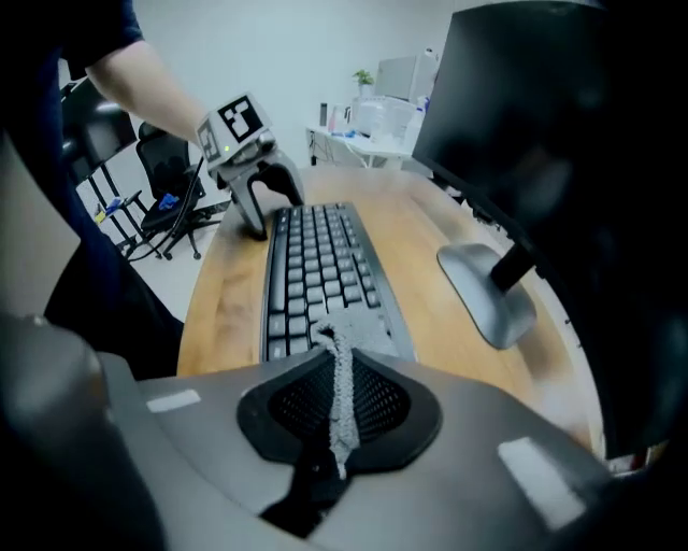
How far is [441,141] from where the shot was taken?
233 millimetres

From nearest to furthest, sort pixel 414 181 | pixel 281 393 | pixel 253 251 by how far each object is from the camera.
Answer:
pixel 281 393
pixel 253 251
pixel 414 181

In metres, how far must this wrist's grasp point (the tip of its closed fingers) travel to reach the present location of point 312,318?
0.050

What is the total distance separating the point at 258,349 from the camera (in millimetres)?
142

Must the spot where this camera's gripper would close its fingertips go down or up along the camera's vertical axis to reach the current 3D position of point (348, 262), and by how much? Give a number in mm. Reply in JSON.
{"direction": "up", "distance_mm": 62}

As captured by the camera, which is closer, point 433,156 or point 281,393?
point 281,393

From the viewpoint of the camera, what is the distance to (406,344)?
5.54 inches

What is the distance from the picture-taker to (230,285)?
7.18 inches

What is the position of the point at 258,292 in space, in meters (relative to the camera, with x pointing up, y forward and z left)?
(-0.027, 0.182, 0.105)

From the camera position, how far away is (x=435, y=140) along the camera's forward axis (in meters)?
0.244

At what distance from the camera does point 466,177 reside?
0.208m

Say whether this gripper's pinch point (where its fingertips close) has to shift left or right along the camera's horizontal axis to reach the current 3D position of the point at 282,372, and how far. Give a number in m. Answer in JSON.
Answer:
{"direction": "left", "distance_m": 0.022}

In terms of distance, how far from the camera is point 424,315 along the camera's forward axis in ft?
0.596

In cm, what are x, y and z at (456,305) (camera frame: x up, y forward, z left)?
(-4.9, 19.4, -15.2)

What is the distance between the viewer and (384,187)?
40.1 centimetres

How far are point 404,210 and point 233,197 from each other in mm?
324

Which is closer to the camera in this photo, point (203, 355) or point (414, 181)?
point (203, 355)

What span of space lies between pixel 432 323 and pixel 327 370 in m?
0.145

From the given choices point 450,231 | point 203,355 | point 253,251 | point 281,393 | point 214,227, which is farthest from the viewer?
point 214,227

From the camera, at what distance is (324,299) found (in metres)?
0.163

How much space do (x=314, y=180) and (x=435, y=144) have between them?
0.297 metres

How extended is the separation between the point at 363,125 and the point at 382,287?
3.697 ft

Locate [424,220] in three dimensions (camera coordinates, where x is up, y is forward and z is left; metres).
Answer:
(0.106, 0.319, -0.168)

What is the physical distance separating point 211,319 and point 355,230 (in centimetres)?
22.0

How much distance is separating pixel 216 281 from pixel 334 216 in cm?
19.7

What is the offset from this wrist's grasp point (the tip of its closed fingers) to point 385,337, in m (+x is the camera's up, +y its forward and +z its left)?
(-0.002, 0.017, -0.039)

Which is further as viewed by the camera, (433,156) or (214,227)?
(214,227)
